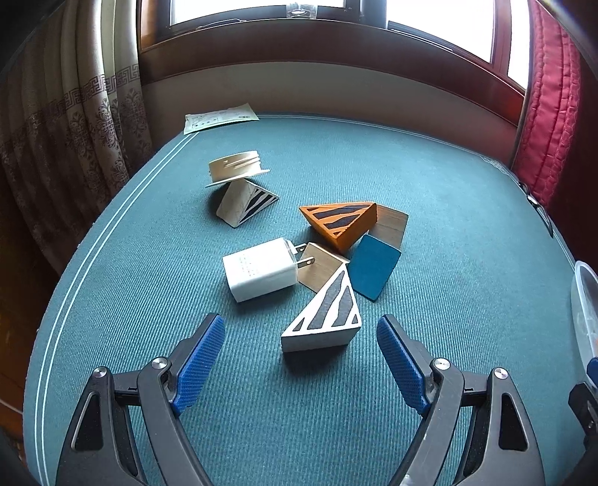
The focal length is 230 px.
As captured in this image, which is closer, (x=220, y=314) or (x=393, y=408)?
(x=393, y=408)

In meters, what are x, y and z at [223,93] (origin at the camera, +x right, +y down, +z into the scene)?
(-0.180, -0.381, 0.431)

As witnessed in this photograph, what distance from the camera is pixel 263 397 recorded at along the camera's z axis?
0.358 ft

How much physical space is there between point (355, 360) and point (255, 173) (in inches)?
6.60

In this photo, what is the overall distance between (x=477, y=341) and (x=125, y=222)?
34.6cm

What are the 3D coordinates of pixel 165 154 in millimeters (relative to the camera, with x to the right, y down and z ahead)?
(-209, -154, 293)

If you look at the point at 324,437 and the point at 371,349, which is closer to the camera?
the point at 324,437

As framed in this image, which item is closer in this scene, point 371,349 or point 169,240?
point 371,349

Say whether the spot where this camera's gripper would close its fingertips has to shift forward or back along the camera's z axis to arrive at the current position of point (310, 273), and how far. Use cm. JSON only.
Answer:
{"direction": "forward", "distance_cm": 2.8}

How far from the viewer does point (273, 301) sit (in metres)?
0.150

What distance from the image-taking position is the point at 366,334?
13.7 cm

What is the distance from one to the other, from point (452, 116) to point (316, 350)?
617 mm

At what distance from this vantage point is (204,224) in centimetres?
19.5

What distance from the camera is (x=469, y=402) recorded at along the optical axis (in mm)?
54

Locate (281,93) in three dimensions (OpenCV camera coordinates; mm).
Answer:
(-40, -364, 431)

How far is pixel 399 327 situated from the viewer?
9.7 centimetres

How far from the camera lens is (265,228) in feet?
0.638

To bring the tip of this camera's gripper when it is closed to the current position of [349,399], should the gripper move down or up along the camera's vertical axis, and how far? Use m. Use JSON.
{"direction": "down", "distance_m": 0.048}

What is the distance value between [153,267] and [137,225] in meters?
0.069

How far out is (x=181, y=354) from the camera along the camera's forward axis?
0.076 m

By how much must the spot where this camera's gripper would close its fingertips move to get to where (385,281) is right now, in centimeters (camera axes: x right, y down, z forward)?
(5.9, -1.5, 1.8)

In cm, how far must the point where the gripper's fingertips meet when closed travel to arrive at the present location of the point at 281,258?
3.5

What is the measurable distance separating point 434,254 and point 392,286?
0.206ft

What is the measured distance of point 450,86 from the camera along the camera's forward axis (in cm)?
35.6

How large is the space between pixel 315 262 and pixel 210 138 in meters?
0.305

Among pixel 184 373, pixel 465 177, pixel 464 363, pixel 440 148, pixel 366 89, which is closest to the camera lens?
pixel 184 373

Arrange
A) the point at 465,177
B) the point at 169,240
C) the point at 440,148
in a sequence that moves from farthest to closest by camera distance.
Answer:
the point at 440,148, the point at 465,177, the point at 169,240
